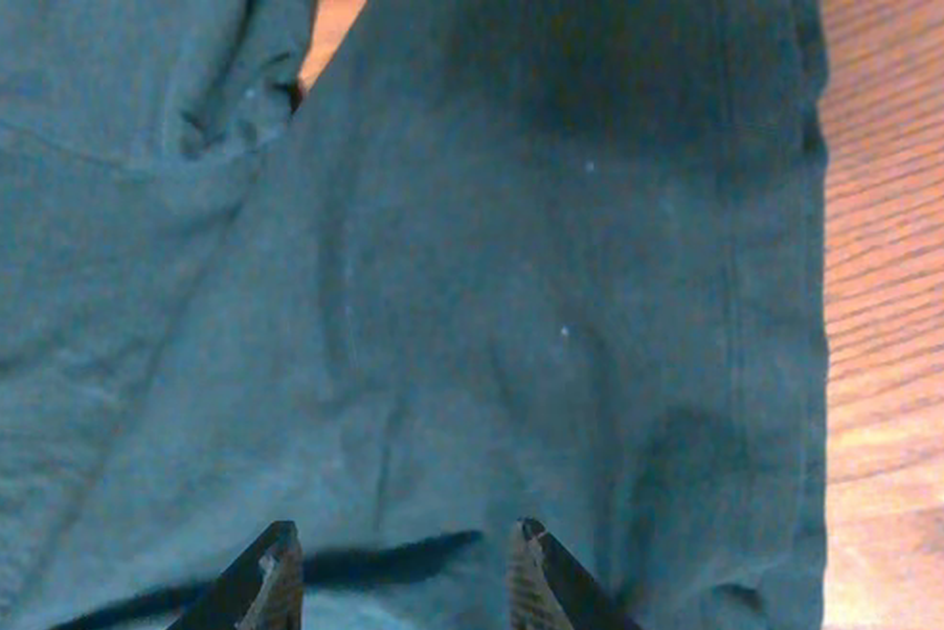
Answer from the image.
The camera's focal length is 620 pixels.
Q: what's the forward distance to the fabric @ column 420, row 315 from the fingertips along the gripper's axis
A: Looks like 14.1 centimetres.
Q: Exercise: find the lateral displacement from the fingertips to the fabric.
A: 0.5 centimetres to the right, roughly.
